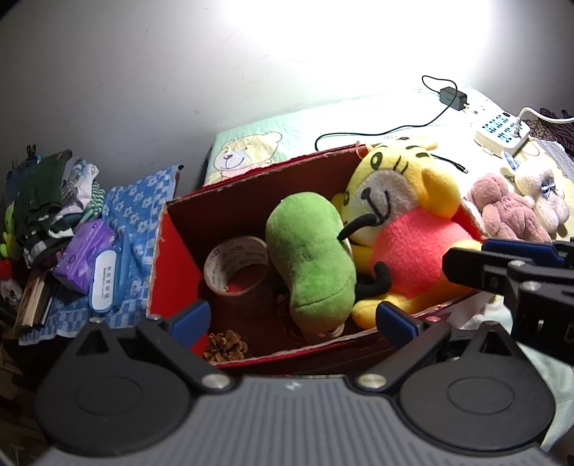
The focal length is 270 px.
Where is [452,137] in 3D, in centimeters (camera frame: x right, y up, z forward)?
(32.7, 21.1, 45.9)

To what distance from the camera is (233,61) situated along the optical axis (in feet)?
1.654

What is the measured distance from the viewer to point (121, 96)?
496 millimetres

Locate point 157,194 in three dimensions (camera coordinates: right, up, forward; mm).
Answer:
(-316, 100, 547)

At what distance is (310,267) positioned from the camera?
212mm

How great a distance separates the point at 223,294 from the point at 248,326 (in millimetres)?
55

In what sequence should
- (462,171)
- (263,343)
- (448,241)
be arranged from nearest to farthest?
(448,241) → (263,343) → (462,171)

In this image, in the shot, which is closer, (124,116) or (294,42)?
(294,42)

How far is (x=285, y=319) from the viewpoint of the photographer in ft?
0.964

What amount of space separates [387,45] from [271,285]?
24.43 inches

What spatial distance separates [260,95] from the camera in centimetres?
58.3

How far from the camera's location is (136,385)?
0.050 m

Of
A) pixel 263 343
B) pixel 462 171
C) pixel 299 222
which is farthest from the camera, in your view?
pixel 462 171

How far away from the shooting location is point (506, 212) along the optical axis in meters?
0.284

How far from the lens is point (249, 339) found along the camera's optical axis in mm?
286

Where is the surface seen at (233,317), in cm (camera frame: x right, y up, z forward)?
(-7.5, -9.6, 30.5)

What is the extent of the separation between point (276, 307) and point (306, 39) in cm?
56.3

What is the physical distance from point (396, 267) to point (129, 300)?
416mm

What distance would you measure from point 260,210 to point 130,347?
0.243 meters

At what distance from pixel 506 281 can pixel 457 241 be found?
0.106 m

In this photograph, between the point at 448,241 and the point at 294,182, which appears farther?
the point at 294,182

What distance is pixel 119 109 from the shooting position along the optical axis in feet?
1.710

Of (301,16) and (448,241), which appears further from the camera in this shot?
(301,16)
